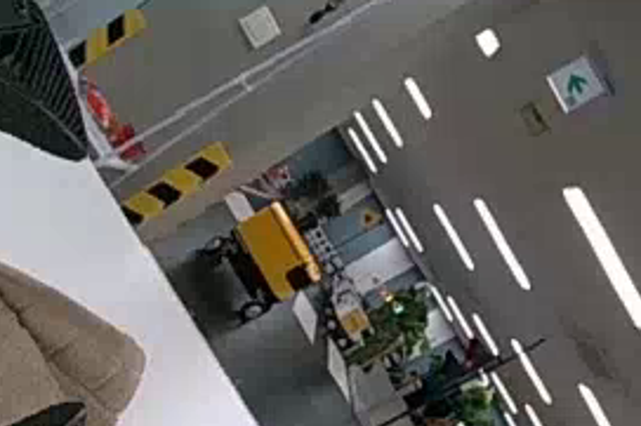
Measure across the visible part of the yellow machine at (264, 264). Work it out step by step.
Real size: about 72.0 cm
Edges: (240, 222), (285, 300)
Size in pixels = sqrt((285 - 240)^2 + (300 - 222)^2) = 90 px
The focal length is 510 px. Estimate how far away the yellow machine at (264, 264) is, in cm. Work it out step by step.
Distance = focal length * real size / size in pixels = 510 * 72.0 / 90 = 408.0 cm
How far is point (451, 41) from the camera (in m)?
2.346
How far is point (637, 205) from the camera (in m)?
3.148
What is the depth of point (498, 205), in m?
5.655
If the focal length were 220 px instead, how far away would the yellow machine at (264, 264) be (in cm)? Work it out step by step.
Distance = focal length * real size / size in pixels = 220 * 72.0 / 90 = 176.0 cm
